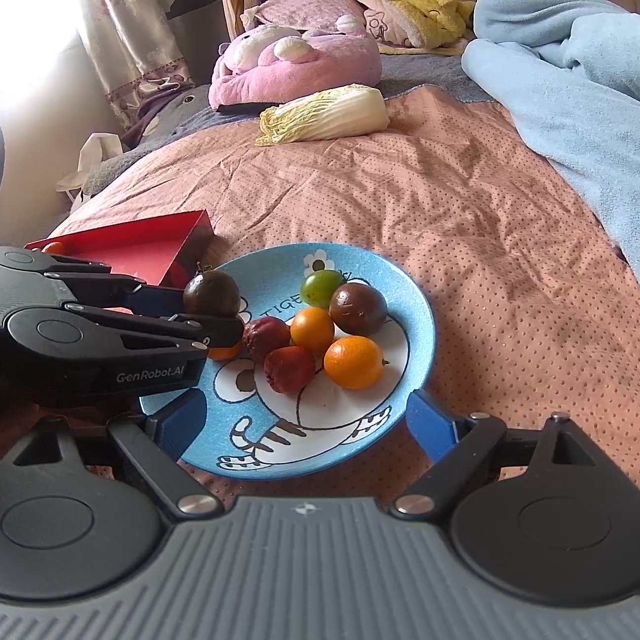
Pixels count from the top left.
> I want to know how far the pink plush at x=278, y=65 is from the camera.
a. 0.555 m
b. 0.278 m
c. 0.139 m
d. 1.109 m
a
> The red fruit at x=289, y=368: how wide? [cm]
3.2 cm
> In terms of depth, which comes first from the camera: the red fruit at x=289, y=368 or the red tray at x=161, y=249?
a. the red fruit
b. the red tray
a
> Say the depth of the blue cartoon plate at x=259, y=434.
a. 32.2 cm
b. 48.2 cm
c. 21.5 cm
c
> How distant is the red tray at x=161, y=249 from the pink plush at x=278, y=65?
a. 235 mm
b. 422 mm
b
